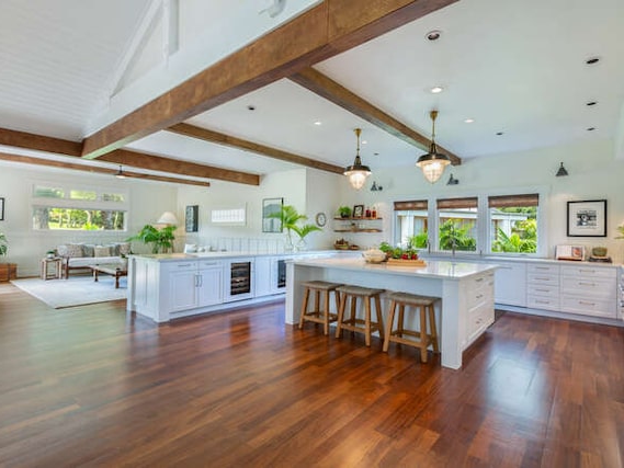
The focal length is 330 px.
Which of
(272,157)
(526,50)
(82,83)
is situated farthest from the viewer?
(272,157)

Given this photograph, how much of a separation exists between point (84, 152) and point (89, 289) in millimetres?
2882

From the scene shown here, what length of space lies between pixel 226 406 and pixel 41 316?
4.00 metres

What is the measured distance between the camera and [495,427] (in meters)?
2.10

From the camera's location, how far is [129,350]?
11.5 ft

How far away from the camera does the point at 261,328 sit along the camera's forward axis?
14.2 feet

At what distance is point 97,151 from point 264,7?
3.89 m

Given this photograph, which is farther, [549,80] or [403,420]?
[549,80]

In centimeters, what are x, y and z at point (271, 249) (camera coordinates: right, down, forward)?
(-97, 37, 808)

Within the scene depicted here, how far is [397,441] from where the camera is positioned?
1975 millimetres

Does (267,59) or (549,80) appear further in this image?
(549,80)

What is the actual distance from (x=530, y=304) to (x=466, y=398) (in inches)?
134

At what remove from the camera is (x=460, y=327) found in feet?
10.2

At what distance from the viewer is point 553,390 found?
8.50ft

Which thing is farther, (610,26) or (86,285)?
(86,285)

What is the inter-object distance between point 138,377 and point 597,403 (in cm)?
362

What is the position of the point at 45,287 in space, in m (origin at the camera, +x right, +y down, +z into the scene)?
(-5.43, 1.10, 7.03)

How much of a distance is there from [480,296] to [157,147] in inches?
226

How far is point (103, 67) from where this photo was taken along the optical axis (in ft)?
13.6

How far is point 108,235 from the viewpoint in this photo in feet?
32.8

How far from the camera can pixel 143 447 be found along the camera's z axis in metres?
1.95

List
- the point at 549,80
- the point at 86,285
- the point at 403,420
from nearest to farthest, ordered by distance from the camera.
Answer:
the point at 403,420
the point at 549,80
the point at 86,285

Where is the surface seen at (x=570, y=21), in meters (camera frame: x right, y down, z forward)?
(1.80, -1.48, 2.22)
